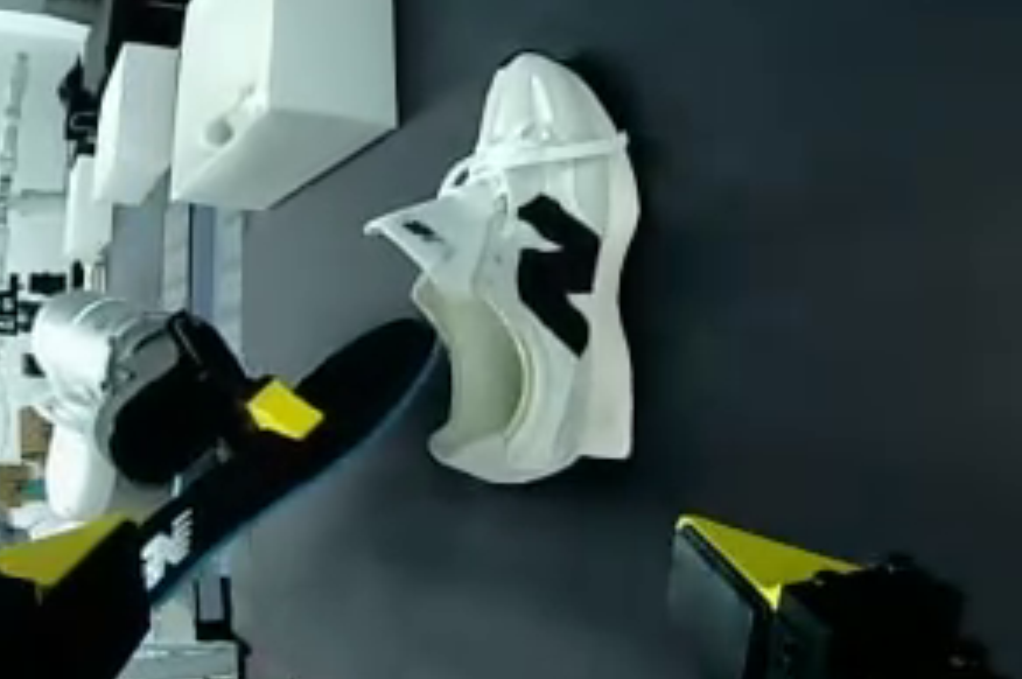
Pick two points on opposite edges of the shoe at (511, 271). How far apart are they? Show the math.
Real span ≈ 14.1 cm
Opposite edges: (415, 297), (628, 241)
Span in the image = √((628 − 415)² + (297 − 241)²) = 220 px
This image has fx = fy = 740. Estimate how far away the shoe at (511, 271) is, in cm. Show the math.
Distance from the camera = focal length × real span ÷ span in the image = 740 × 14.1 ÷ 220 = 47.4 cm
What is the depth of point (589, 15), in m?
0.504
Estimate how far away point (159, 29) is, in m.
3.542
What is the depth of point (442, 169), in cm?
66.0
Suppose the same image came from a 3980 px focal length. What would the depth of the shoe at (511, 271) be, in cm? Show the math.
Distance from the camera = focal length × real span ÷ span in the image = 3980 × 14.1 ÷ 220 = 255.1 cm
